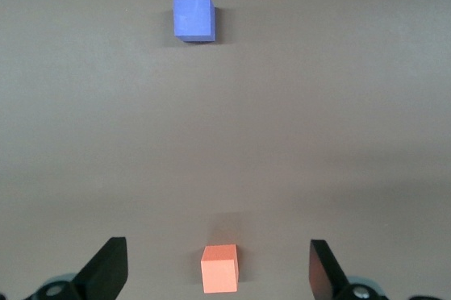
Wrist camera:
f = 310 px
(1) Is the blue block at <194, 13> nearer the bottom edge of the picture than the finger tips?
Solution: No
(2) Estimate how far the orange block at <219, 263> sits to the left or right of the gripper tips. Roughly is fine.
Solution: Left by 1 in
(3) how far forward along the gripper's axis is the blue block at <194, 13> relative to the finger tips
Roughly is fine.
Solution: 14 in
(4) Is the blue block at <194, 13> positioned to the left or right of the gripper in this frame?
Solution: Left
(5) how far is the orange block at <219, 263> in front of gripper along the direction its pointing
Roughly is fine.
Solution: 15 in
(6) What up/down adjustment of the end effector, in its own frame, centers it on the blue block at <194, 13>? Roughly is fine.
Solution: Up by 8 in
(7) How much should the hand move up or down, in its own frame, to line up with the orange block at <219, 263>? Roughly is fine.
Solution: Down by 9 in
